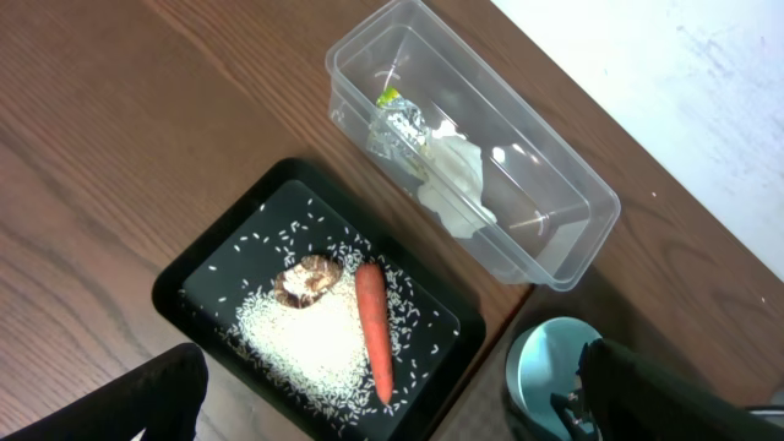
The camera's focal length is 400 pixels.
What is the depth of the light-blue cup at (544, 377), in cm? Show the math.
Actual size ≈ 11.2 cm
Opposite edges: (532, 419), (563, 318)
Size in the image = sqrt((563 - 532)^2 + (419 - 318)^2) = 106 px
Distance from the camera = focal length * actual size / size in the image = 400 * 11.2 / 106 = 42.3 cm
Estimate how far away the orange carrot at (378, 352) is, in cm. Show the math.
Actual size ≈ 13.6 cm
Opposite edges: (366, 263), (386, 403)
Size in the image = sqrt((386 - 366)^2 + (403 - 263)^2) = 141 px
Distance from the camera = focal length * actual size / size in the image = 400 * 13.6 / 141 = 38.6 cm
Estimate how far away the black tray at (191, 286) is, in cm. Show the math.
Actual size ≈ 28.6 cm
Opposite edges: (216, 222), (439, 406)
Size in the image = sqrt((439 - 216)^2 + (406 - 222)^2) = 289 px
Distance from the camera = focal length * actual size / size in the image = 400 * 28.6 / 289 = 39.6 cm
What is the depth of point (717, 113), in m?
0.482
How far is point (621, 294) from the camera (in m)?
0.506
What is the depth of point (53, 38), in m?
0.390
